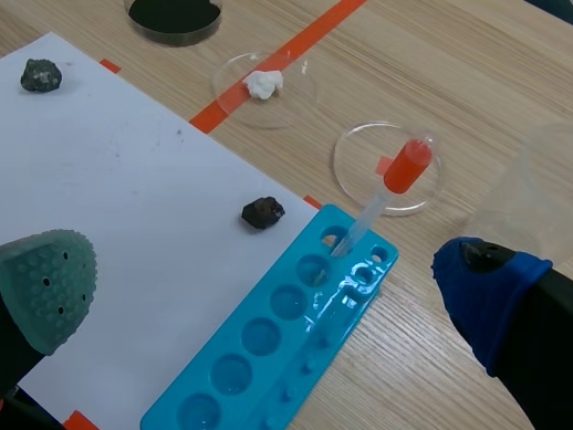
Prompt: what depth is the blue rack at
Use centimetres. Answer in a sentence.
Response: From the viewpoint of this photo, the blue rack is 20.3 cm away.

Prompt: Give your best guess for how wide the dark rock near 263,210 is. Use centimetres. Answer in a sentence.
Response: The dark rock near 263,210 has a width of 2.5 cm.

Prompt: Please report the distance between the lens and the dark rock near 263,210. Use centimetres. Answer in a sentence.
Response: The distance between the lens and the dark rock near 263,210 is 30.1 cm.

Prompt: How far away does the grey-green rock near 41,76 sit from the point where this was shot? Use centimetres. Answer in a sentence.
Response: Relative to the camera, the grey-green rock near 41,76 sits at a depth of 33.3 cm.

